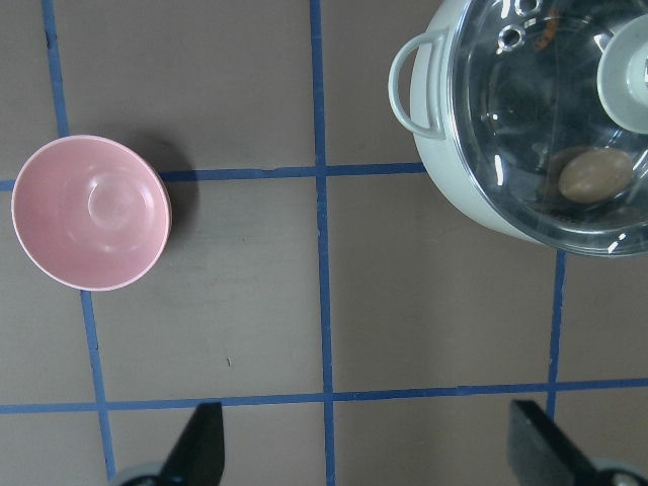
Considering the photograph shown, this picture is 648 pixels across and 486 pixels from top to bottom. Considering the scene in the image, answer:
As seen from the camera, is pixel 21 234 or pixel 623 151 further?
pixel 21 234

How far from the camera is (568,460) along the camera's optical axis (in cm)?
11.1

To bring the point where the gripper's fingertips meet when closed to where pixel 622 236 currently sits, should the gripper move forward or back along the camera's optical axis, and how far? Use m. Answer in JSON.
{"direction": "forward", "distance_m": 0.179}

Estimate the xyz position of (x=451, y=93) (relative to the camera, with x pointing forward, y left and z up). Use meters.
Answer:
(0.313, -0.082, 0.099)

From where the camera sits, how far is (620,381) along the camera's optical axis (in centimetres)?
50.1

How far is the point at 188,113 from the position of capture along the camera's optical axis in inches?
17.35

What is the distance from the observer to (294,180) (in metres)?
0.45

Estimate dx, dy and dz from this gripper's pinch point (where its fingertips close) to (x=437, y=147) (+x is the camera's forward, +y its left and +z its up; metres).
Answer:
(0.180, -0.068, 0.127)

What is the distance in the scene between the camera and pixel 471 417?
1.658 ft

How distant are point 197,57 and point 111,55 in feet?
0.26

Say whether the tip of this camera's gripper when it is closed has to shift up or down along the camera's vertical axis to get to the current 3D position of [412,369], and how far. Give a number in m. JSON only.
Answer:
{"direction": "down", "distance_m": 0.075}

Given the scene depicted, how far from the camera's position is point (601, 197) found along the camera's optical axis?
37.9 cm

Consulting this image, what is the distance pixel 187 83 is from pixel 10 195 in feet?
0.67

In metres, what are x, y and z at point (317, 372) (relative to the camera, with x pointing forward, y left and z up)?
(0.492, 0.012, -0.137)

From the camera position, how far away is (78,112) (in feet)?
1.44

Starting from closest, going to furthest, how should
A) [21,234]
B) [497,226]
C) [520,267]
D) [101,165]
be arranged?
[497,226], [21,234], [101,165], [520,267]

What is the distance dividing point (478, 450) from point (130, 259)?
0.42 m

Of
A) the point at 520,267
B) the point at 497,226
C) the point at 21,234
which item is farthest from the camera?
the point at 520,267

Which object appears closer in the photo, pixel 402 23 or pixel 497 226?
pixel 497 226

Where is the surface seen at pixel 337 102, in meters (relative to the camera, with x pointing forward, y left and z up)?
(0.441, -0.009, 0.131)

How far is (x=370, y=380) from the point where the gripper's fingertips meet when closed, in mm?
348

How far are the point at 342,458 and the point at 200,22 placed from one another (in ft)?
1.52

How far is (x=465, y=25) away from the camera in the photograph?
30.3 cm

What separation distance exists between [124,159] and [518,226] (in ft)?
1.10

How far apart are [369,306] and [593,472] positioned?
0.37 meters

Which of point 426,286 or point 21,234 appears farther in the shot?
point 426,286

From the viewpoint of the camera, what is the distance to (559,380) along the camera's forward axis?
49.9 centimetres
